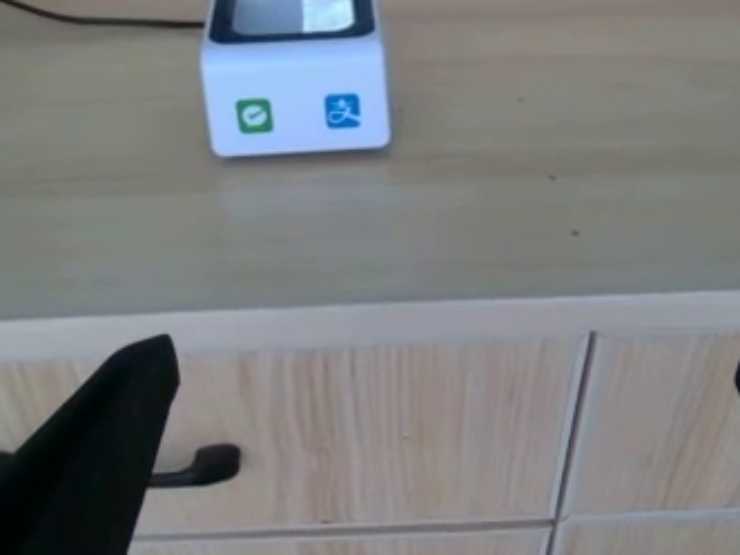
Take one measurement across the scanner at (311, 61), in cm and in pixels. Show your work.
True size ≈ 9.0 cm
Edges: (199, 68), (383, 57)
Size in pixels = √((383 − 199)² + (68 − 57)²) = 184 px
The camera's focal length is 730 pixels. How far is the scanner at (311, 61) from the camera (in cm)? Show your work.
Depth = focal length × true size / size in pixels = 730 × 9.0 / 184 = 35.7 cm
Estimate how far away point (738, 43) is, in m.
0.50
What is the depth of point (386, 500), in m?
0.37
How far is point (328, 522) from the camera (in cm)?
38.3
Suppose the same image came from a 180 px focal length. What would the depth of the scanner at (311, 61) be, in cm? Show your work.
Depth = focal length × true size / size in pixels = 180 × 9.0 / 184 = 8.8 cm
